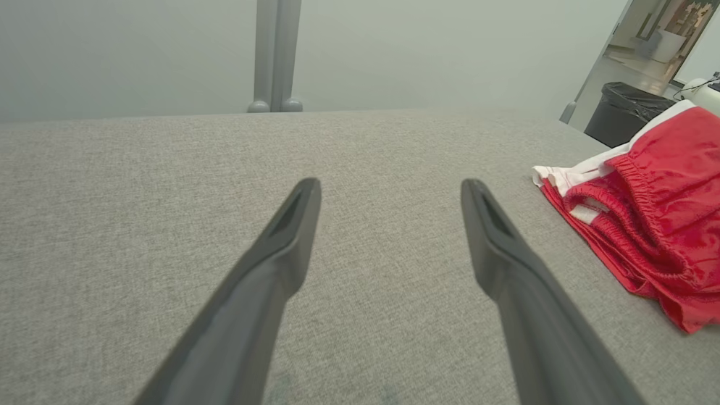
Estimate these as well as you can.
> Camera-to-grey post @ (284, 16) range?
I'd say 22.9 inches.
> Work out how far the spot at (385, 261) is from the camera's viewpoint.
It's about 8.6 inches away.
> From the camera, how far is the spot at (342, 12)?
24.4 inches.
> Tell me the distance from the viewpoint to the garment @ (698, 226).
About 10.2 inches from the camera.
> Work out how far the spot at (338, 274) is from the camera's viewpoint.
The depth is 8.0 inches.
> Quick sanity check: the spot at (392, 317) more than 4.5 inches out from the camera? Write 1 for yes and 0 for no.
1
